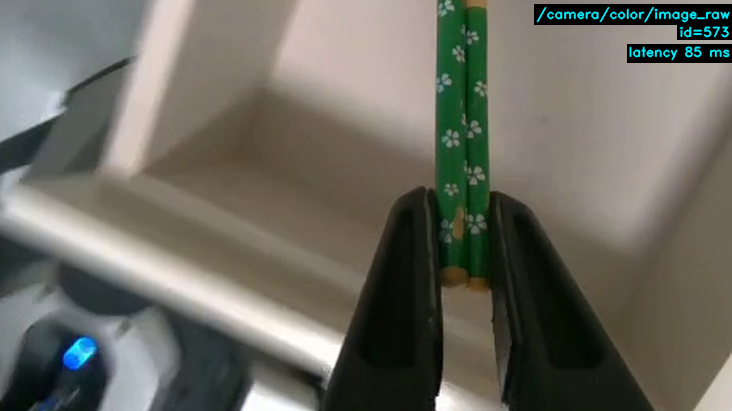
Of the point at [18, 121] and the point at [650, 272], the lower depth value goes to the point at [650, 272].
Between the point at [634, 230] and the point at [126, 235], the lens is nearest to the point at [126, 235].
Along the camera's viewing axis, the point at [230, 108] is 355 millimetres out.
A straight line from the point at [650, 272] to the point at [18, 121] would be 915 millimetres long.
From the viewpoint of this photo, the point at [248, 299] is 234 millimetres away.
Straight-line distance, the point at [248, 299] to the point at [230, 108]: 163 millimetres.
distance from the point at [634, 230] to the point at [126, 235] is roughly 329 millimetres
